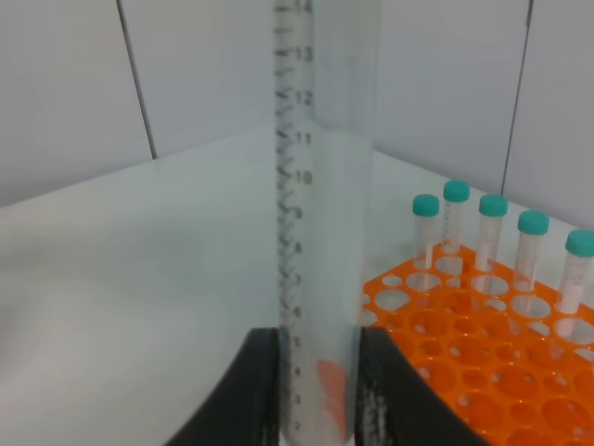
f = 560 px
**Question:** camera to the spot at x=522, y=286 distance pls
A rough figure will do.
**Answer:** Around 18 inches

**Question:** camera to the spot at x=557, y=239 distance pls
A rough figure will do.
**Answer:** Around 24 inches

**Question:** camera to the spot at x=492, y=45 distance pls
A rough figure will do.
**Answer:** Around 26 inches

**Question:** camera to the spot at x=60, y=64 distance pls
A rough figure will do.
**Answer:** Around 28 inches

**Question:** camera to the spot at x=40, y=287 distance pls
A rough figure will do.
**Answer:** Around 23 inches

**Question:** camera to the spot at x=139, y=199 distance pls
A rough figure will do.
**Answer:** Around 29 inches

